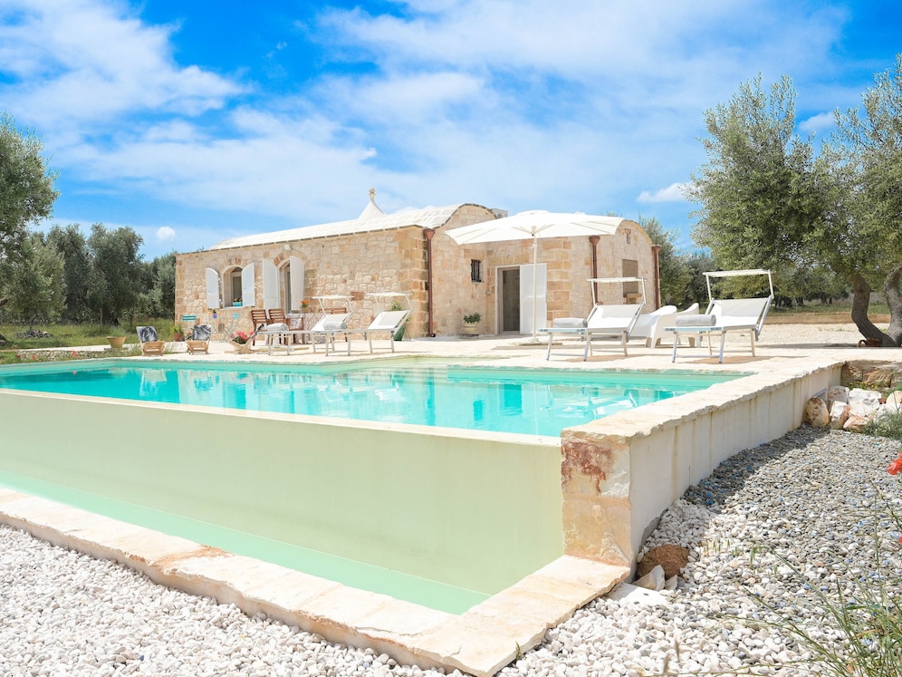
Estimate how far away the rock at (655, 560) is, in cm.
262.3
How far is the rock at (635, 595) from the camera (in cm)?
234.0
